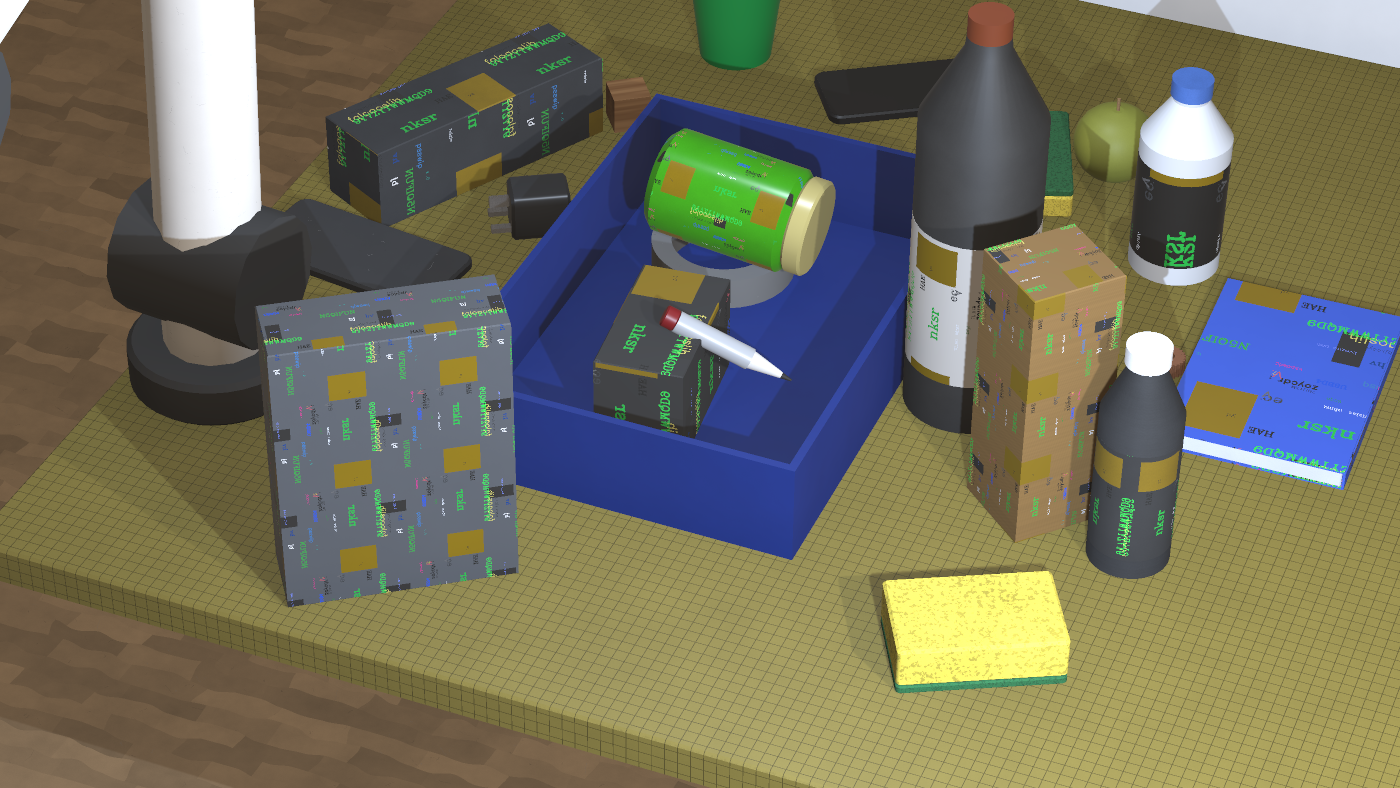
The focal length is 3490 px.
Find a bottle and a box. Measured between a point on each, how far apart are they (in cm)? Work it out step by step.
Bottle: at (1137, 463), depth ≈ 223.4 cm
Box: at (1042, 378), depth ≈ 224.2 cm
Offset across the image ≈ 8.1 cm
Depth offset = 224.2 - 223.4 = 0.8 cm
Distance = sqrt(offset across the image^2 + depth offset^2) = sqrt(8.1^2 + 0.8^2) = 8.1 cm
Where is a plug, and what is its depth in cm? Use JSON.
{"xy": [530, 205], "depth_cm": 257.3}
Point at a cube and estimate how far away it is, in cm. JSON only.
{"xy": [625, 102], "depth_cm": 269.5}
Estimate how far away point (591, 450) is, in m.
2.320
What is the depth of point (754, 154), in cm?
249.7
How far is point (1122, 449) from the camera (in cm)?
223.2
